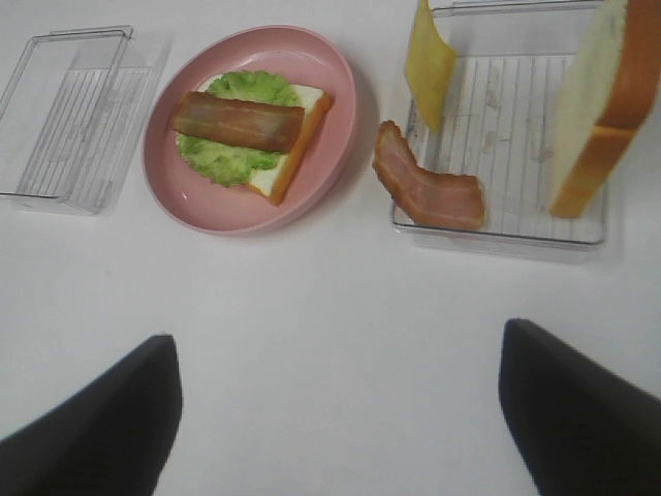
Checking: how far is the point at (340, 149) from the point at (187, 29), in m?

About 0.257 meters

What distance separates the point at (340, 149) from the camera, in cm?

About 43.2 centimeters

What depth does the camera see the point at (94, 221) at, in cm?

About 50.3 centimeters

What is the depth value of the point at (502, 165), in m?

About 0.396 meters

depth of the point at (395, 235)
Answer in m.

About 0.402 meters

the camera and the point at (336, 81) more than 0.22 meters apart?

Yes

